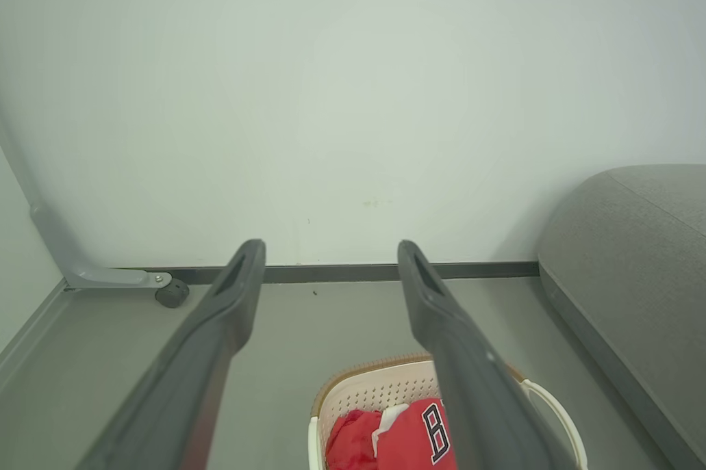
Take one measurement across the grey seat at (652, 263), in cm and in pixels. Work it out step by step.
Real size ≈ 44.6 cm
Edges: (652, 165), (652, 436)
Apparent size = 436 - 165 = 271 px
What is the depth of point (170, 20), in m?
0.471
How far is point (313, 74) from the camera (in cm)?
52.8
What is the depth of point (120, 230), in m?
0.669
